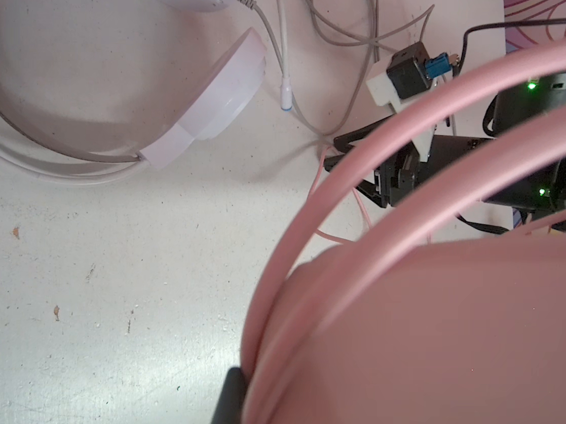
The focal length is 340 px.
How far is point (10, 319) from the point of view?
230 mm

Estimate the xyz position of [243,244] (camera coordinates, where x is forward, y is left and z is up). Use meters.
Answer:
(0.347, 0.041, -0.031)

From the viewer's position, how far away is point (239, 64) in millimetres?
227

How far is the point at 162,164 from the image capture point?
0.795 feet

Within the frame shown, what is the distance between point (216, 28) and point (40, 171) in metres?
0.202

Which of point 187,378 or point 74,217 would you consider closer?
point 74,217

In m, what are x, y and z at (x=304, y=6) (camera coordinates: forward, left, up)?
(0.392, -0.024, 0.225)

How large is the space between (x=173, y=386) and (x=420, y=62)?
34.1 centimetres

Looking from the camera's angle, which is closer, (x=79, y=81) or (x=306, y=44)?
(x=79, y=81)

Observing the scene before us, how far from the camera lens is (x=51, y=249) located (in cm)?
24.3

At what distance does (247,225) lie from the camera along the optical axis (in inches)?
13.73

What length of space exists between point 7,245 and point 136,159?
0.353 feet

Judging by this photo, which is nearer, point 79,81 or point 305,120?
point 79,81

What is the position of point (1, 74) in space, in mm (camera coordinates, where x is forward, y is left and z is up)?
(222, 203, 93)

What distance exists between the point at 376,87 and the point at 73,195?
267 millimetres

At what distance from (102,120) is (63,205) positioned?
71mm

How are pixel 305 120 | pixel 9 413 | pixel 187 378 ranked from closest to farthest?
pixel 9 413, pixel 187 378, pixel 305 120

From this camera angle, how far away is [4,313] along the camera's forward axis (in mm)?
227

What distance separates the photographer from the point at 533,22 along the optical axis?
2.268ft

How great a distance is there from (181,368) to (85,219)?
0.500 ft

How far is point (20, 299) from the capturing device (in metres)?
0.233

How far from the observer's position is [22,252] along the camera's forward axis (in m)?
0.232

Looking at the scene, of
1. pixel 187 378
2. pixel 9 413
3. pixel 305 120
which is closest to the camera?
pixel 9 413
